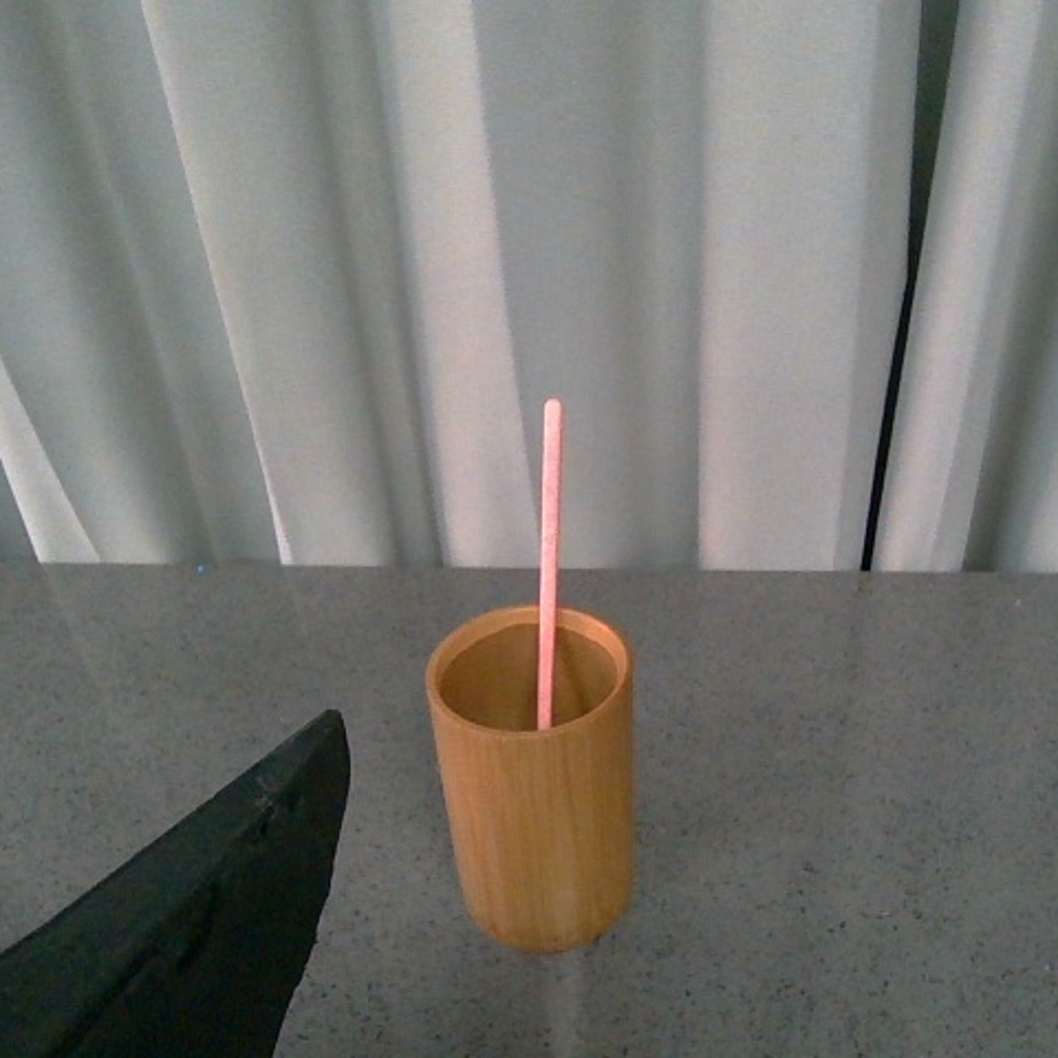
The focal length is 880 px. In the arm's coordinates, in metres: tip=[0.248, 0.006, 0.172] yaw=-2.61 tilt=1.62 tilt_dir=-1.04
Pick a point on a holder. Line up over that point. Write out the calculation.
Holder: at (534, 829)
Going straight down, the gripper lands: below the picture
Offset right in the picture ≈ -0.048 m
Offset up in the picture ≈ 0.170 m
Picture right, in the arm's axes = (cos(yaw), sin(yaw)) = (cos(-2.61), sin(-2.61)) = (-0.862, -0.507)
Picture up, in the arm's axes = (-sin(yaw), cos(yaw)) = (0.507, -0.862)
Move = offset right * picture right + offset up * picture up = -0.048 * (-0.862, -0.507) + 0.170 * (0.507, -0.862) = (0.128, -0.122) m
Target = tip + move = (0.248, 0.006) + (0.128, -0.122) = (0.376, -0.116) m
Distance to move = sqrt(0.128^2 + (-0.122)^2) = 0.177 m
Lined up already (within 0.02 m)? 0.177 >= 0.02, so no
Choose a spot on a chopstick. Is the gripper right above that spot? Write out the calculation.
Chopstick: at (547, 549)
Going straight down, the gripper lands: below the picture
Offset right in the picture ≈ -0.043 m
Offset up in the picture ≈ 0.247 m
Picture right, in the arm's axes = (cos(yaw), sin(yaw)) = (cos(-2.61), sin(-2.61)) = (-0.862, -0.507)
Picture up, in the arm's axes = (-sin(yaw), cos(yaw)) = (0.507, -0.862)
Move = offset right * picture right + offset up * picture up = -0.043 * (-0.862, -0.507) + 0.247 * (0.507, -0.862) = (0.162, -0.191) m
Target = tip + move = (0.248, 0.006) + (0.162, -0.191) = (0.410, -0.185) m
Distance to move = sqrt(0.162^2 + (-0.191)^2) = 0.250 m
Lined up (within 0.02 m)? 0.250 >= 0.02, so no
